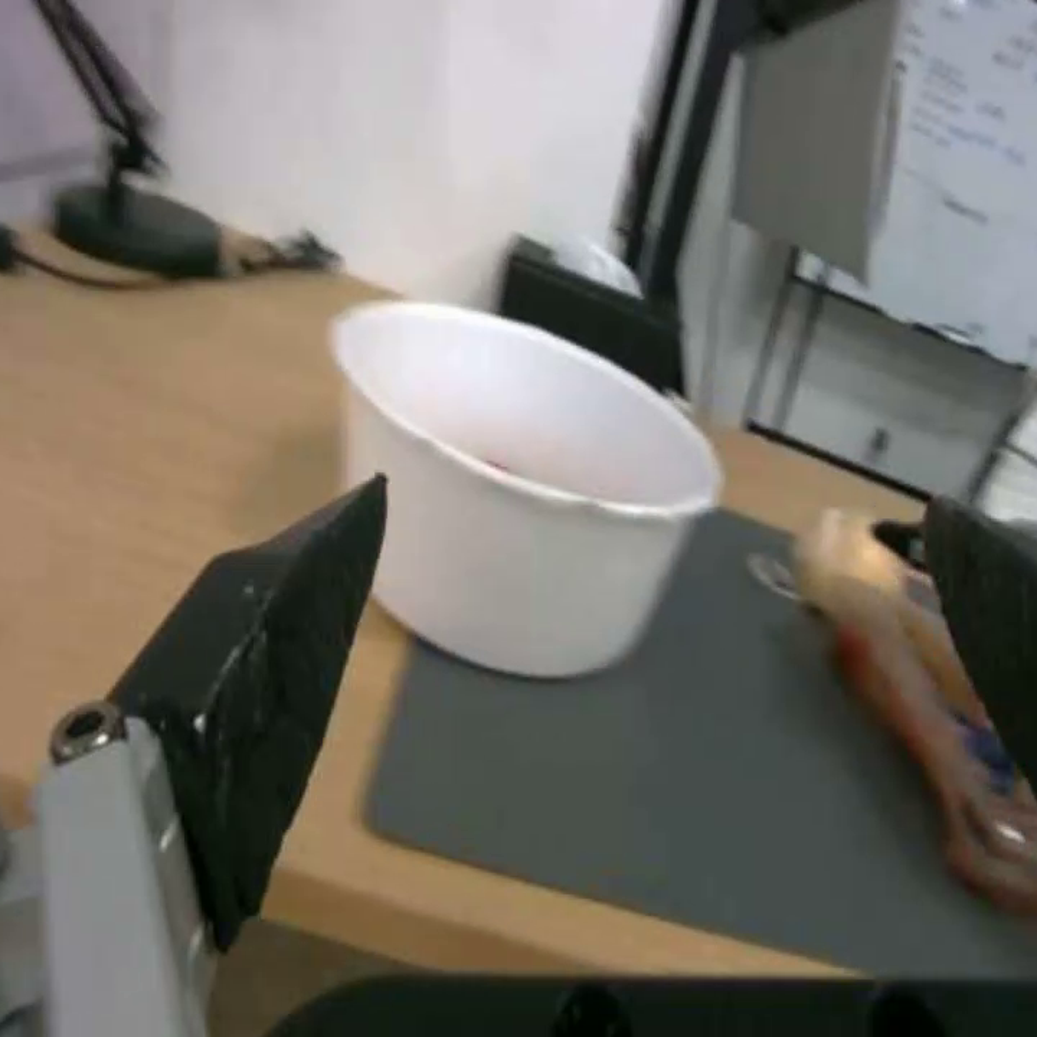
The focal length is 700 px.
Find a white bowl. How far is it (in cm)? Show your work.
Location: (572, 520)
Endpoints: (345, 415), (667, 576)
Size in pixels = √((667 − 345)² + (576 − 415)²) = 360 px
Physical size ≈ 18.5 cm
Depth = focal length × physical size ÷ size in pixels = 700 × 18.5 ÷ 360 = 36.0 cm
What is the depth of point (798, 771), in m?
0.406
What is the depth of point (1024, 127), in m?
2.598
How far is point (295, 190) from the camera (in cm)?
81.1
